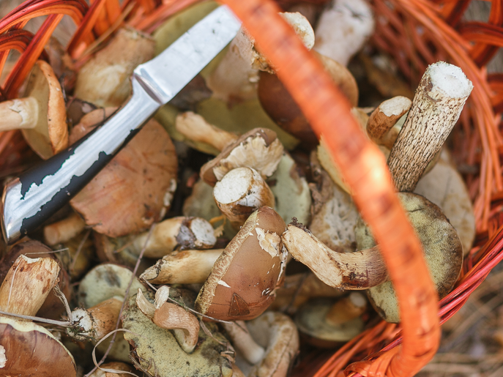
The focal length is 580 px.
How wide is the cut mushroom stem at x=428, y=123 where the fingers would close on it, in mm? ~24 mm
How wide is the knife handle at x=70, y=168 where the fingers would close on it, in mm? ~24 mm
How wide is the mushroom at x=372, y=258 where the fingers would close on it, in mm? ~70 mm
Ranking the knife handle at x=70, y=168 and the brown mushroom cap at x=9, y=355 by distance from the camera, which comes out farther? the knife handle
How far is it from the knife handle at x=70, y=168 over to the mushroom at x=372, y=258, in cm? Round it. ~18 cm
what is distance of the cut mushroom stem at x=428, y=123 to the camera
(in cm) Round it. ~31 cm
